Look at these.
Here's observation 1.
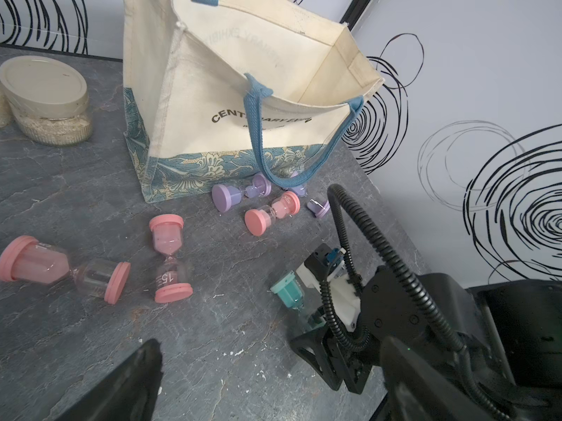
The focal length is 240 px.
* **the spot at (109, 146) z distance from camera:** 35.1 centimeters
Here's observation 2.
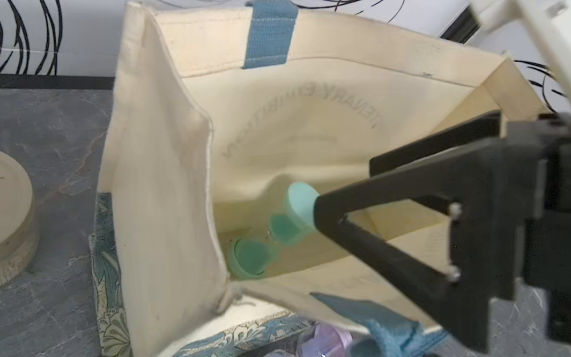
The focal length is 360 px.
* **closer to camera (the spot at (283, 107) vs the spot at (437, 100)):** the spot at (283, 107)
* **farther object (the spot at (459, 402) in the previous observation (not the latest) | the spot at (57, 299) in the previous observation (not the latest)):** the spot at (57, 299) in the previous observation (not the latest)
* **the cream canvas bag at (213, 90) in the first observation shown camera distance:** 25.0 centimeters
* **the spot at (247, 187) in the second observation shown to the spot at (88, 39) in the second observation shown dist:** 25.6 centimeters
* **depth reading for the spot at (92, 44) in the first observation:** 43.2 centimeters
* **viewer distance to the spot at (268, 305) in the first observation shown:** 35.6 centimeters
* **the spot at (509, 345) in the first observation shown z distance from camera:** 18.8 centimeters
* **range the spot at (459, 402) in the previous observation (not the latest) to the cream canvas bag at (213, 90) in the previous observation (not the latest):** 27.8 centimeters
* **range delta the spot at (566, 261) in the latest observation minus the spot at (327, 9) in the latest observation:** -37.9 centimeters
